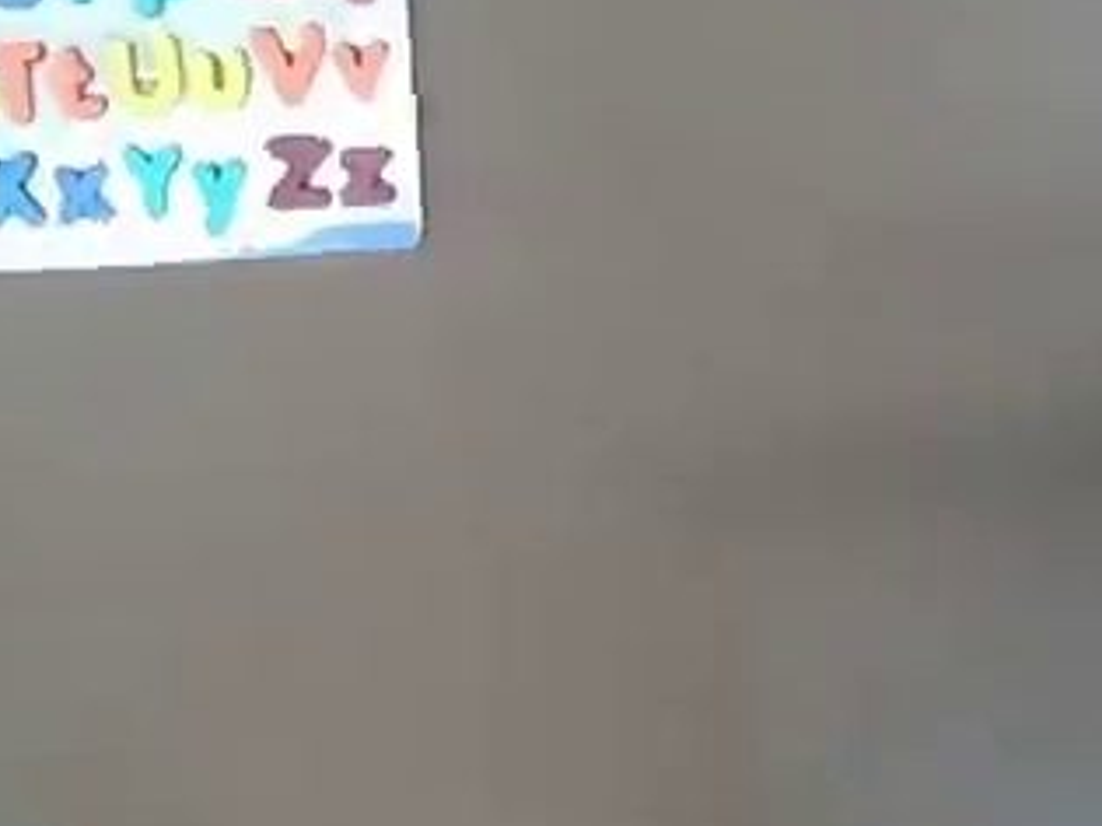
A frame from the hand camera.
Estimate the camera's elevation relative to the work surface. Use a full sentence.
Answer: The lens's height over the work surface is 0.602 m.
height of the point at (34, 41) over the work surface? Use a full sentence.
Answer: Measured up from the work surface, the point at (34, 41) is at 0.000 m.
